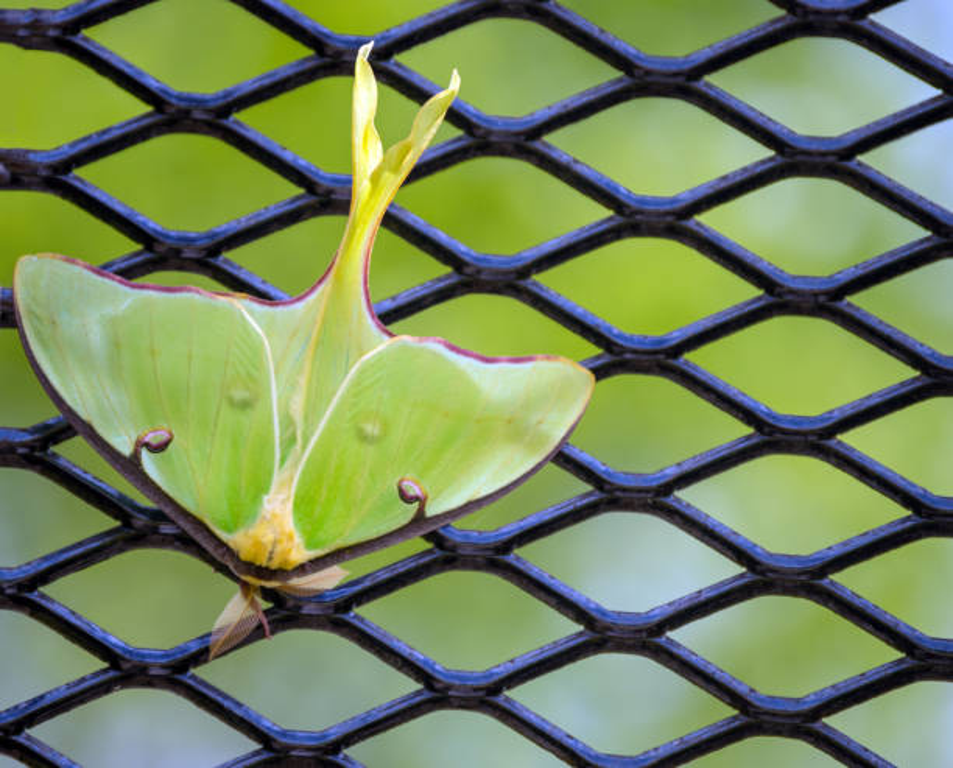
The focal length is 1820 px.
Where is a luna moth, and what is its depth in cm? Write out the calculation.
Pixel: (295, 399)
Edges: (33, 366), (570, 427)
Size in pixels = sqrt((570 - 33)^2 + (427 - 366)^2) = 540 px
Actual size: about 9.2 cm
Distance = focal length * actual size / size in pixels = 1820 * 9.2 / 540 = 31.0 cm
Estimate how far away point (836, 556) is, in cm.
35.4
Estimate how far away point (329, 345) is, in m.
0.31
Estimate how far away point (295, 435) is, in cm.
31.5
